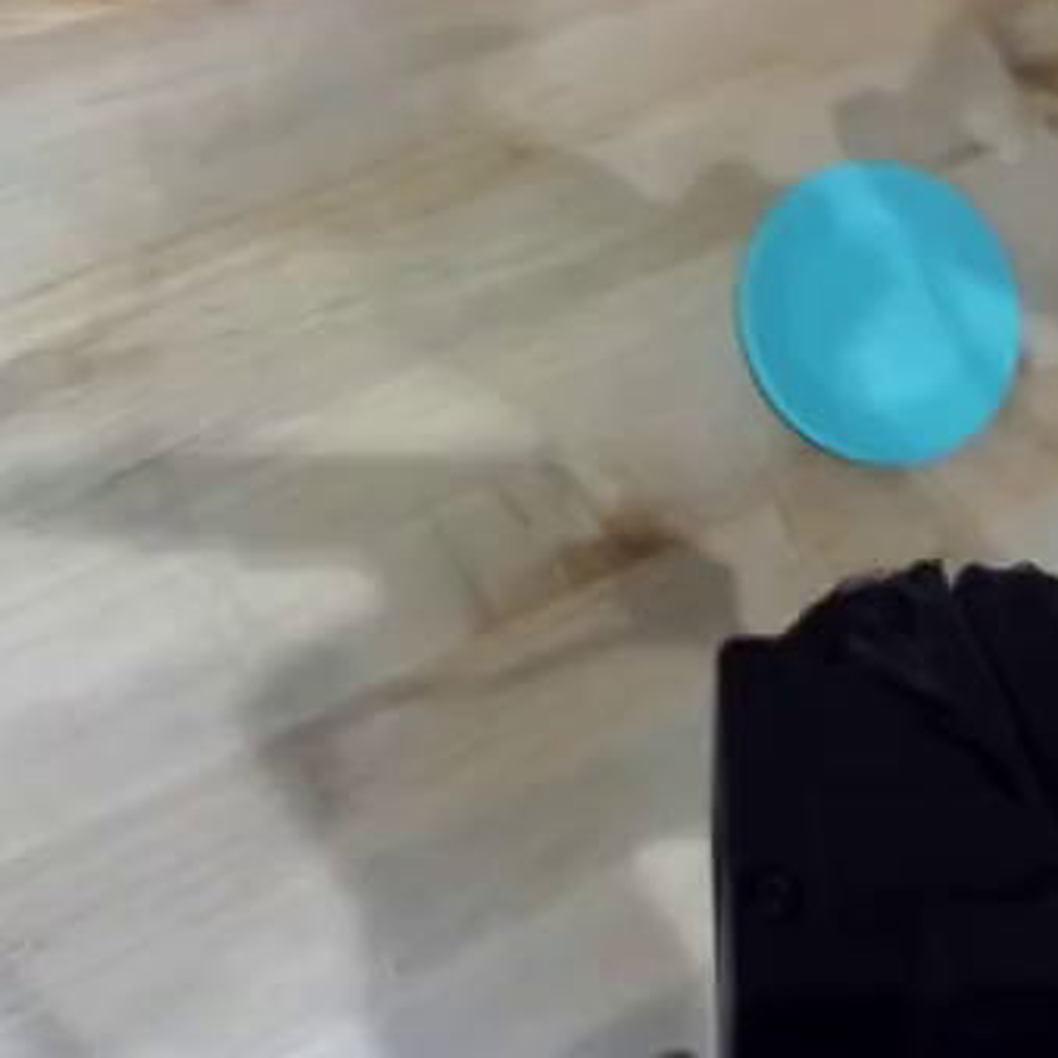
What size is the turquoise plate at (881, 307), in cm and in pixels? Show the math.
Actual size ~ 11.3 cm
Edges: (880, 163), (880, 463)
Size in the image = 463 - 163 = 300 px
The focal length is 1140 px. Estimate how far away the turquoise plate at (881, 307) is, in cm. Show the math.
Depth = focal length * actual size / size in the image = 1140 * 11.3 / 300 = 42.9 cm
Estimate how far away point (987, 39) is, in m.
0.455
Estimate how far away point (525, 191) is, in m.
0.393
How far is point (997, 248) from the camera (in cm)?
43.9
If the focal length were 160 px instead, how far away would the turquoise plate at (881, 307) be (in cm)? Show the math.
Depth = focal length * actual size / size in the image = 160 * 11.3 / 300 = 6.0 cm
